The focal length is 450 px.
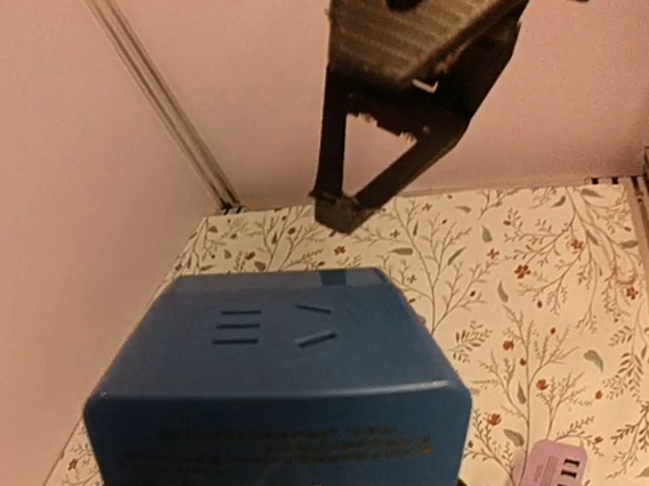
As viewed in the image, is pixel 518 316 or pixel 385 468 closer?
pixel 385 468

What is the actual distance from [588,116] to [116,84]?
2.349 ft

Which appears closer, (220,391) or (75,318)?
(220,391)

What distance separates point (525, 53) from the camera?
507mm

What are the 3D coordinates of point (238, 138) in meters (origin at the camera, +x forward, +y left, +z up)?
(0.770, 0.148, 0.183)

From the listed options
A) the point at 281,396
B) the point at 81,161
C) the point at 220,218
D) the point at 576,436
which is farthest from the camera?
the point at 220,218

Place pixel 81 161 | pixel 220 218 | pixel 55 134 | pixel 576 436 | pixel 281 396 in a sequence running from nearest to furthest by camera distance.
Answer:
pixel 281 396, pixel 576 436, pixel 55 134, pixel 81 161, pixel 220 218

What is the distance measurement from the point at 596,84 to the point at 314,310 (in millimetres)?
591

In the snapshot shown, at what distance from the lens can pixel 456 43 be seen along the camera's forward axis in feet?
0.255

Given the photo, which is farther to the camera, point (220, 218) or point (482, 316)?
point (220, 218)

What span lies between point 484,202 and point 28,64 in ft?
2.182

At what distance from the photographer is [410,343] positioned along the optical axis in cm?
7.3

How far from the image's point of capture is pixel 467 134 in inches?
24.64

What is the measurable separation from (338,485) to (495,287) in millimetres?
462

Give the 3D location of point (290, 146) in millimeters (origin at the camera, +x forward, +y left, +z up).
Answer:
(748, 56, 161)

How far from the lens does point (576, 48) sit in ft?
1.568

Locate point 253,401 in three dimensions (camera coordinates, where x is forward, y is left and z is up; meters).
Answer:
(0.059, 0.009, -0.022)

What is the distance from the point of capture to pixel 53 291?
0.553 meters

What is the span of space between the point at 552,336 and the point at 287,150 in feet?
1.695

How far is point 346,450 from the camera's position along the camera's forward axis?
2.41 inches

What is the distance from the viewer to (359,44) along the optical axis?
76 millimetres

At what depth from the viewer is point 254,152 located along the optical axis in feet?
2.562
